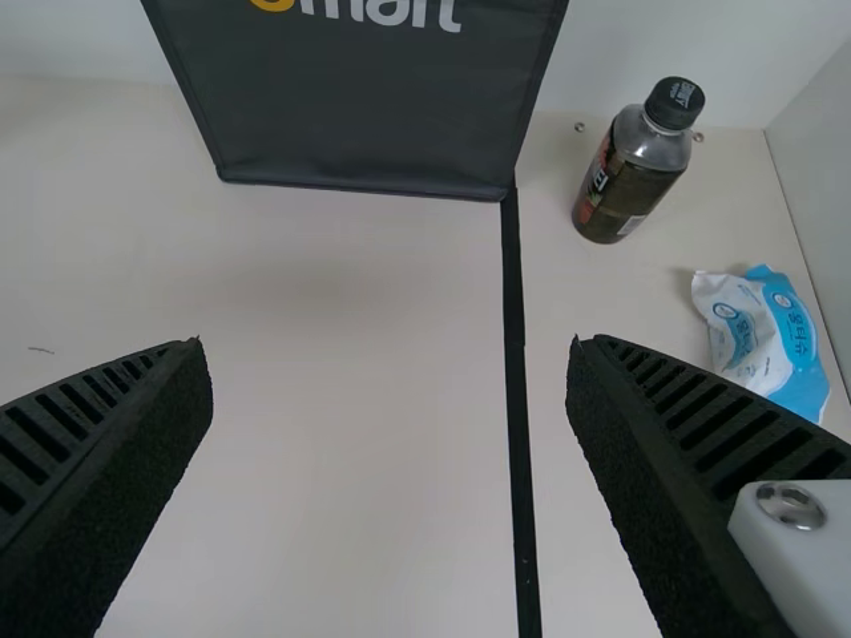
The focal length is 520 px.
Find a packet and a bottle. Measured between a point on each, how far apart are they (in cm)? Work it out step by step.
Packet: pixel (763, 339), depth: about 42.5 cm
Bottle: pixel (645, 149), depth: about 41.5 cm
Gap in the image plane: about 18.3 cm
Depth gap = 42.5 - 41.5 = 1.0 cm
Distance = sqrt(gap in the image plane^2 + depth gap^2) = sqrt(18.3^2 + 1.0^2) = 18.3 cm
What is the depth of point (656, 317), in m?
0.498
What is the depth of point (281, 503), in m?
0.403
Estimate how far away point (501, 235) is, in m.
0.523
